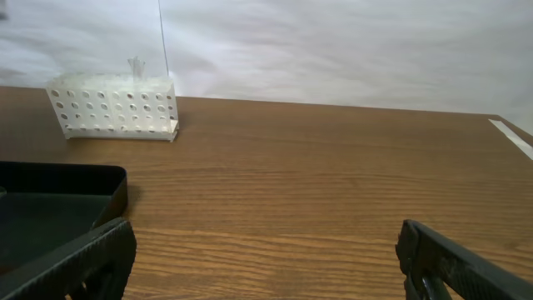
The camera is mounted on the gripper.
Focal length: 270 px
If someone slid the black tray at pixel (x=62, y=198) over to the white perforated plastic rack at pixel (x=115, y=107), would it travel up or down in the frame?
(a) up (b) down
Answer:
a
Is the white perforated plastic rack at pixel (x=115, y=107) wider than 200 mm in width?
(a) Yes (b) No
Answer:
b
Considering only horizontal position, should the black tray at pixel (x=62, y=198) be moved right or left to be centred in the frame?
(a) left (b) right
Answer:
b
